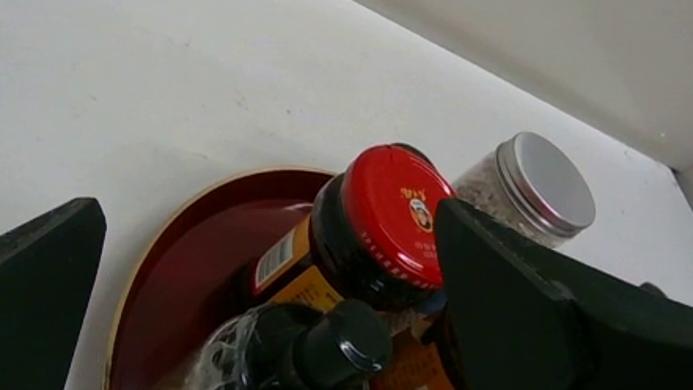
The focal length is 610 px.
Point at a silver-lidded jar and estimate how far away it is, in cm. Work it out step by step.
Pixel: (528, 186)
Opposite edges: (494, 152), (563, 241)
Span in pixels = √((563 − 494)² + (241 − 152)²) = 113 px
Real span ≈ 5.4 cm
Distance = focal length × real span ÷ span in pixels = 610 × 5.4 ÷ 113 = 29.2 cm
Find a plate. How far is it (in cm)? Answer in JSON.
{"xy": [179, 296], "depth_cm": 32.8}
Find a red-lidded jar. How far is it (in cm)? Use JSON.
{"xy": [365, 246], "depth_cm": 23.9}
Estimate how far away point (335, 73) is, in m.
0.540
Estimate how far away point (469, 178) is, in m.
0.326
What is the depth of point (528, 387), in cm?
9.2
